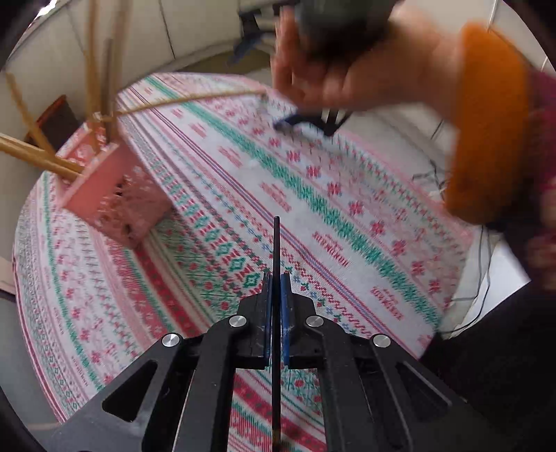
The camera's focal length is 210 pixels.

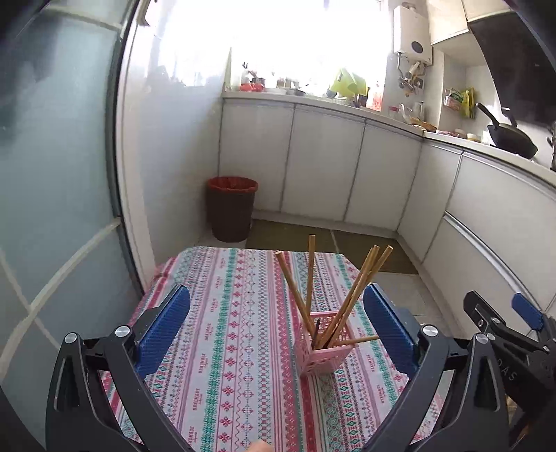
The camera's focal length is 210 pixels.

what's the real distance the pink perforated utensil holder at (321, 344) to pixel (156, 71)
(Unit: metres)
0.741 m

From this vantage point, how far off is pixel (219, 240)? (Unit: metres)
1.108 m

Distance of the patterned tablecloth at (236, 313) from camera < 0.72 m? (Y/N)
Y

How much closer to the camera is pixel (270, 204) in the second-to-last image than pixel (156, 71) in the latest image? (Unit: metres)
0.206 m

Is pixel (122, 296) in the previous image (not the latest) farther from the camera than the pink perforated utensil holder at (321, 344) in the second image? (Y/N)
N

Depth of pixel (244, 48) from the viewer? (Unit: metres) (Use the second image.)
1.052 m

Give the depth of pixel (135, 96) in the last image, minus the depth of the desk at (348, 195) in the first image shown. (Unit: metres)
0.071 m

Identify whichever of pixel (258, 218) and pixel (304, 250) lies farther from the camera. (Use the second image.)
Pixel (258, 218)

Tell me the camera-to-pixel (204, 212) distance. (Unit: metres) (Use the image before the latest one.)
0.192 m

